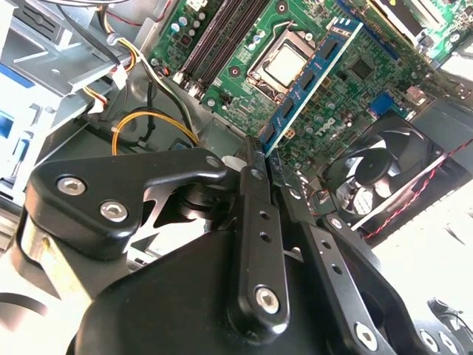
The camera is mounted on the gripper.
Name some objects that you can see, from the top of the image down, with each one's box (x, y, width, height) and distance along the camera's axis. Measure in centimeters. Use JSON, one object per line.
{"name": "green computer motherboard", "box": [152, 0, 321, 178], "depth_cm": 30.0}
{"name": "yellow cable", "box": [83, 86, 25, 19], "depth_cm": 25.1}
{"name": "yellow cable", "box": [112, 111, 87, 44], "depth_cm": 29.7}
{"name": "black cooling fan", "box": [324, 113, 119, 113], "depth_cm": 24.6}

